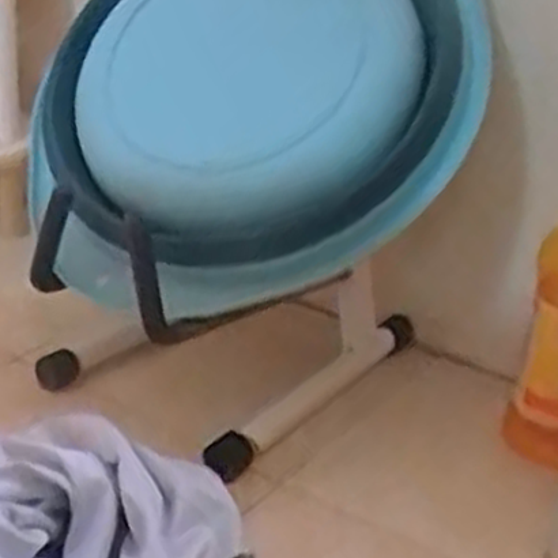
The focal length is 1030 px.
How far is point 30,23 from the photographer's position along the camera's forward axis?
115.7 cm

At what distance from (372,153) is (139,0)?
240mm

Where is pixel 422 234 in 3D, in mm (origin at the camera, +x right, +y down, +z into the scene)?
(145, -44, 1070)

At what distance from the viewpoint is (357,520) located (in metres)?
0.76

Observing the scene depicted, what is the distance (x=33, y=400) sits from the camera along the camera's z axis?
0.91 meters

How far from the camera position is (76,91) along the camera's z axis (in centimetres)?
85.6

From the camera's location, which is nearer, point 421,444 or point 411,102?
point 411,102

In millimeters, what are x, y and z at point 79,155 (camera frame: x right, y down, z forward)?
(-162, -100, 839)

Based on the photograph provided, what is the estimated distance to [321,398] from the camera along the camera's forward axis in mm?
926

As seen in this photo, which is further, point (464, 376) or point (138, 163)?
point (464, 376)

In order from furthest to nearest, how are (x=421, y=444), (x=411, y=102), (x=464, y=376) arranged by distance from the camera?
(x=464, y=376) → (x=421, y=444) → (x=411, y=102)

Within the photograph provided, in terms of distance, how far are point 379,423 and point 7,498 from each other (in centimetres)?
37.5

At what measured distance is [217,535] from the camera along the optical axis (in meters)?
0.70

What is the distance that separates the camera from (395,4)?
80.9cm

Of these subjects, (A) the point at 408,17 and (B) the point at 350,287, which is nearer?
(A) the point at 408,17

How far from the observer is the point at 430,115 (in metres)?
0.77

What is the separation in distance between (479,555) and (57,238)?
39.4cm

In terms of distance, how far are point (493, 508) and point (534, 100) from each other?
1.158ft

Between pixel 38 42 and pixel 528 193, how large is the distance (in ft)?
1.88

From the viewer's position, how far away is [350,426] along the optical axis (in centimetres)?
88.9

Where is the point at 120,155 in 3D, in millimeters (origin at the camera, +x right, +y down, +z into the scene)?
(-127, -99, 833)

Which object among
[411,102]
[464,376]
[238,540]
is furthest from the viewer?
[464,376]

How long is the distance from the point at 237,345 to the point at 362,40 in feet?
0.97
